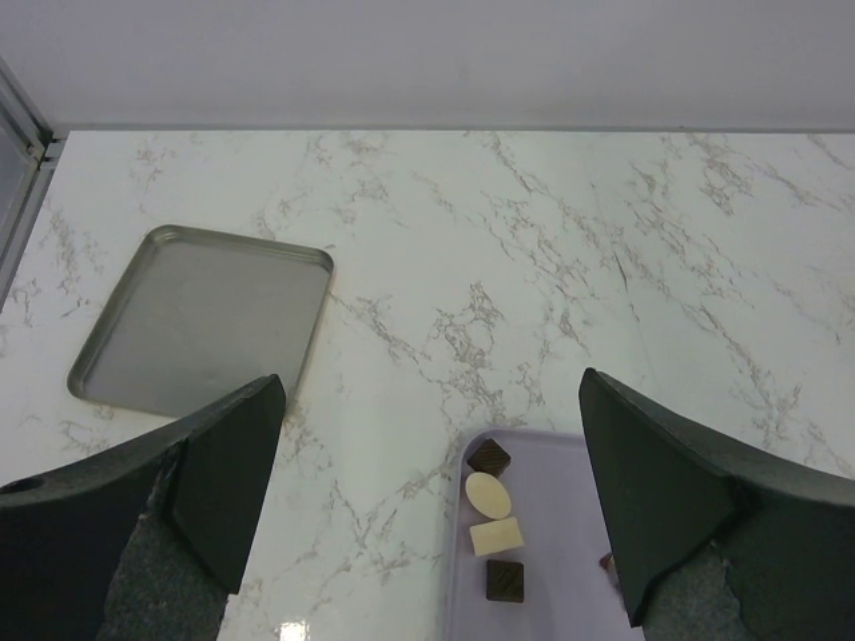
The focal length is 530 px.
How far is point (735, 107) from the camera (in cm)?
66.2
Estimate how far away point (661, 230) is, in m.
0.569
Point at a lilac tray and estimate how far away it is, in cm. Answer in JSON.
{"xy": [571, 604], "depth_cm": 37.7}
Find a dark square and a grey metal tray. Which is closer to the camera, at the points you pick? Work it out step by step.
Dark square: at (505, 586), depth: about 36.8 cm
Grey metal tray: at (209, 313), depth: about 47.8 cm
Depths: 36.8 < 47.8
Answer: dark square
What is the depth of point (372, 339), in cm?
47.6
